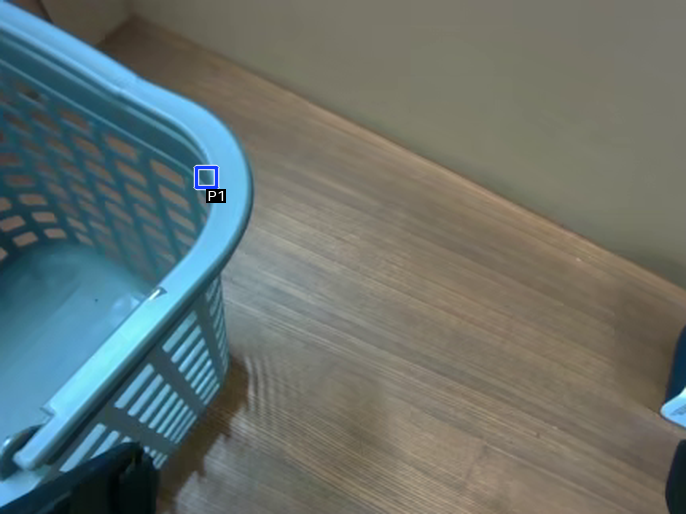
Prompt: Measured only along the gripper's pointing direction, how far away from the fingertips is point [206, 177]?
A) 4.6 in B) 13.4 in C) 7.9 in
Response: C

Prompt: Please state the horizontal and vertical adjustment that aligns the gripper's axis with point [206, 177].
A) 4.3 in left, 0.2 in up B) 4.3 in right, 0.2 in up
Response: A

